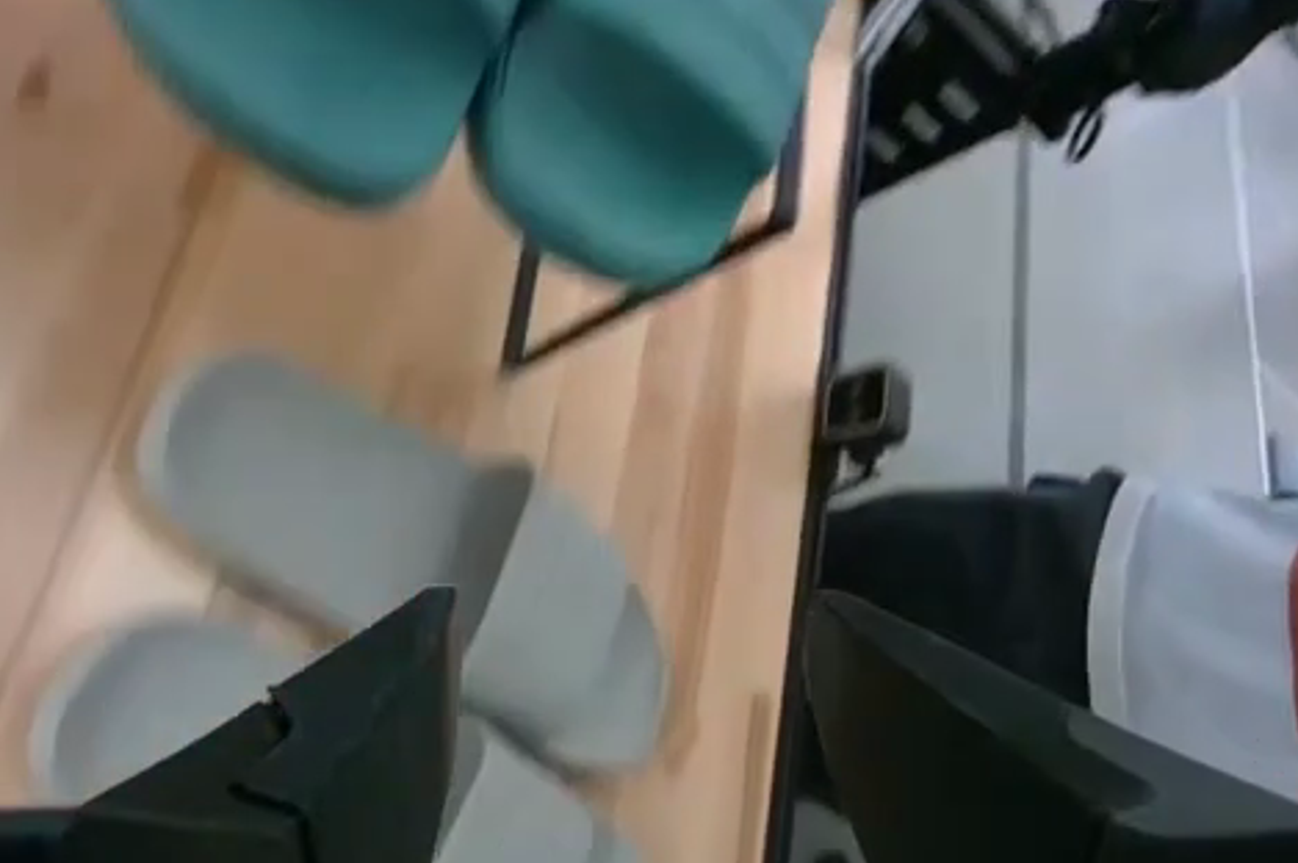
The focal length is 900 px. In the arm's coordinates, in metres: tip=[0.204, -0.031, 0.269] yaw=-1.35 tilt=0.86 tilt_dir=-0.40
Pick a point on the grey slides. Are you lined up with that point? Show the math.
Grey slides: pixel (386, 562)
Spot straight below the gripper: (165, 718)
Offset right in the picture ≈ 0.072 m
Offset up in the picture ≈ 0.063 m
Picture right, in the arm's axes = (cos(yaw), sin(yaw)) = (cos(-1.35), sin(-1.35)) = (0.219, -0.976)
Picture up, in the arm's axes = (-sin(yaw), cos(yaw)) = (0.976, 0.219)
Move = offset right · picture right + offset up · picture up = 0.072 · (0.219, -0.976) + 0.063 · (0.976, 0.219) = (0.077, -0.056) m
New position = tip + move = (0.204, -0.031) + (0.077, -0.056) = (0.281, -0.087) m
Distance to move = √(0.077² + (-0.056)²) = 0.095 m
Lined up (within 0.02 m)? 0.095 ≥ 0.02, so no
